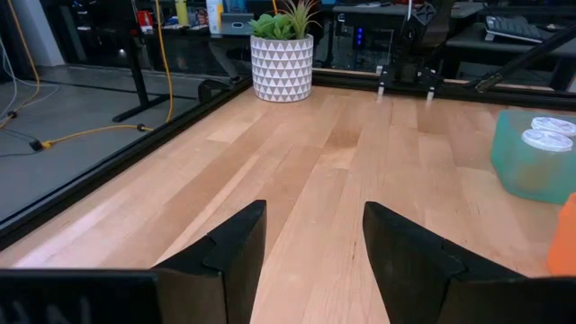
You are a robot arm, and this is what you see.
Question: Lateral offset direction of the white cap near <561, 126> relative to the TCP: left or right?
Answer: right

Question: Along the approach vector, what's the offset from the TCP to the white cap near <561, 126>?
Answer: 25.8 cm

